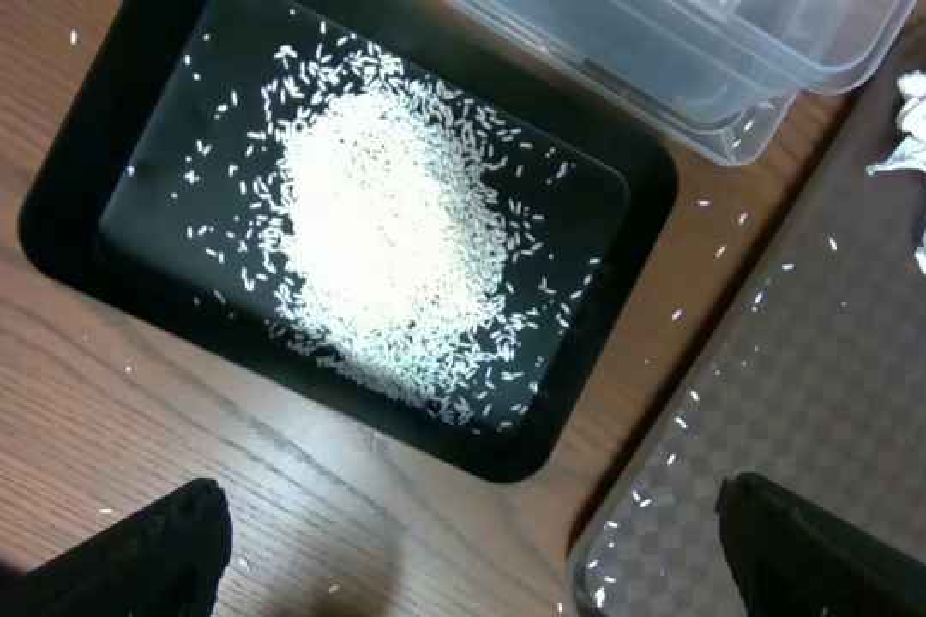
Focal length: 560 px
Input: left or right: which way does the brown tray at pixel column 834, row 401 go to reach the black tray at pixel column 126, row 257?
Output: Left
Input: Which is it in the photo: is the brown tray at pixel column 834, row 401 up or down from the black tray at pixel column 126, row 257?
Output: Down
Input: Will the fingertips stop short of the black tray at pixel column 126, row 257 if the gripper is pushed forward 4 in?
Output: Yep
